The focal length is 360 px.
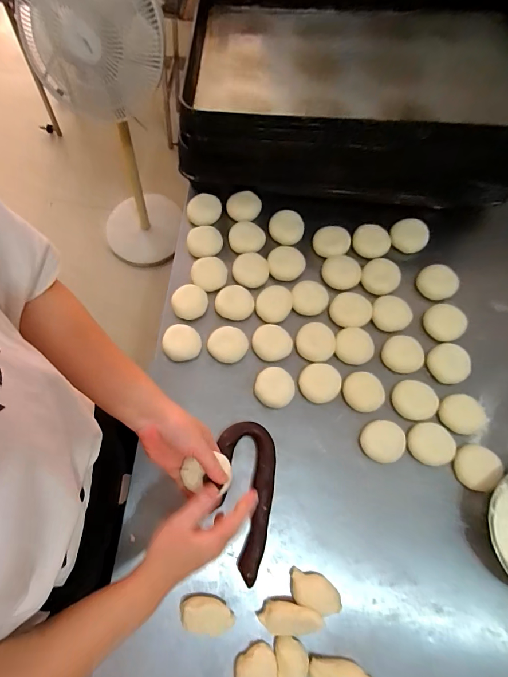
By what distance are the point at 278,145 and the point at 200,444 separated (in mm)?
488

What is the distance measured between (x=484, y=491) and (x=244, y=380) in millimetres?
391

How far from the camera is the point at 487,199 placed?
762 mm

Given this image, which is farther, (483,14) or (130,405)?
(483,14)

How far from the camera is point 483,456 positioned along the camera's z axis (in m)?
0.602

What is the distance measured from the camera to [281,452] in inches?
22.85

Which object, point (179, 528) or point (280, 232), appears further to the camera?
point (280, 232)

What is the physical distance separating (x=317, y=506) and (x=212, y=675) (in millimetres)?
282

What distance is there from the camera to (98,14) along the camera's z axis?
99.7 cm

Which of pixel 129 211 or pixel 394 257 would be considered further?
pixel 129 211

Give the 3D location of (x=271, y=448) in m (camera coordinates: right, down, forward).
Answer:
(0.021, 0.178, 0.561)

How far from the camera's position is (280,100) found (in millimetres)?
698

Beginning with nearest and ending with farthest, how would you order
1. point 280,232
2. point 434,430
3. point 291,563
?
point 291,563, point 434,430, point 280,232

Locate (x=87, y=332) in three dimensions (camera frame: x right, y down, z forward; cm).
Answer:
(-18.2, -0.3, 36.9)

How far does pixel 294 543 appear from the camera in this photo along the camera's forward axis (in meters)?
0.522

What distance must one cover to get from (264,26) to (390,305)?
23.86 inches

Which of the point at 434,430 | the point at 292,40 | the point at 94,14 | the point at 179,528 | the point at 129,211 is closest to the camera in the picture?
the point at 179,528

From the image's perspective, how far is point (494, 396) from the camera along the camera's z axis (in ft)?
2.194

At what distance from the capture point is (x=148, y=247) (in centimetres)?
160.6

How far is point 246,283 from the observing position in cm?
68.6

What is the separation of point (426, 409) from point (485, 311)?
22.4 centimetres

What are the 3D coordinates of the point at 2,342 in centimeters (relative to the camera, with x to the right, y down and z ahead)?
(-18.1, 0.4, 23.2)

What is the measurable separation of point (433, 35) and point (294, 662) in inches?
43.87
